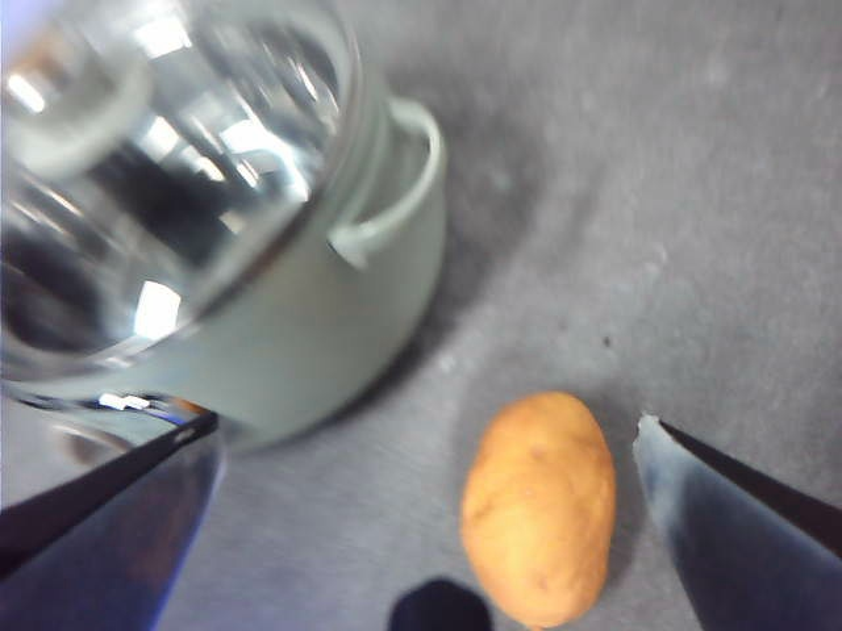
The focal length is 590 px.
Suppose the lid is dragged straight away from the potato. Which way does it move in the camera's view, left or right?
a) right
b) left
b)
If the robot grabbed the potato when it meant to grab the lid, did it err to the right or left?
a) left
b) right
b)
